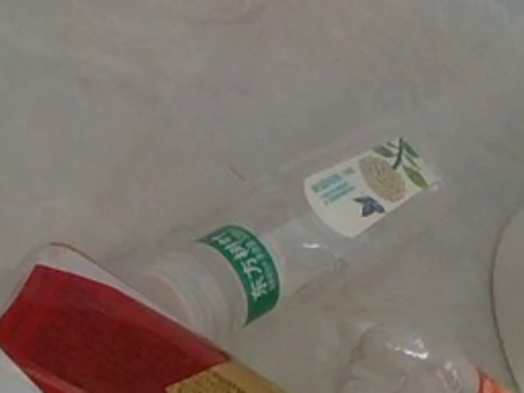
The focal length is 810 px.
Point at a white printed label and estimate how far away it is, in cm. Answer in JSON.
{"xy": [365, 187], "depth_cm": 35.1}
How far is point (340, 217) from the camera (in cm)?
33.5
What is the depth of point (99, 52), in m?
0.426
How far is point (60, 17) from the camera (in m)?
0.431
